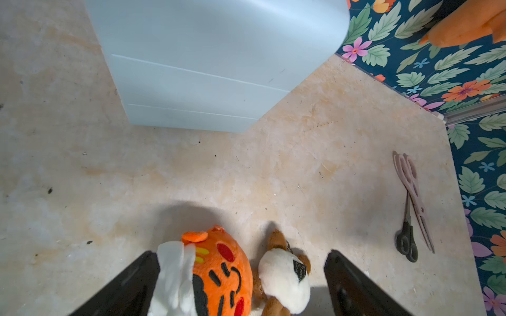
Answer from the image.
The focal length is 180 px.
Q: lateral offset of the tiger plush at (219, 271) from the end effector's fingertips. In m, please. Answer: Left: 0.022 m.
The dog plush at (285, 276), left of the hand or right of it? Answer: Right.
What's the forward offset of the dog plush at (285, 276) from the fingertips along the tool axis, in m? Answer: About 0.056 m.
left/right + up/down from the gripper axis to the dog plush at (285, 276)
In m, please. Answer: Right: 0.045 m; down: 0.106 m.
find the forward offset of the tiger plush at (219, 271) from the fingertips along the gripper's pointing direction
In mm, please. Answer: About 32 mm.
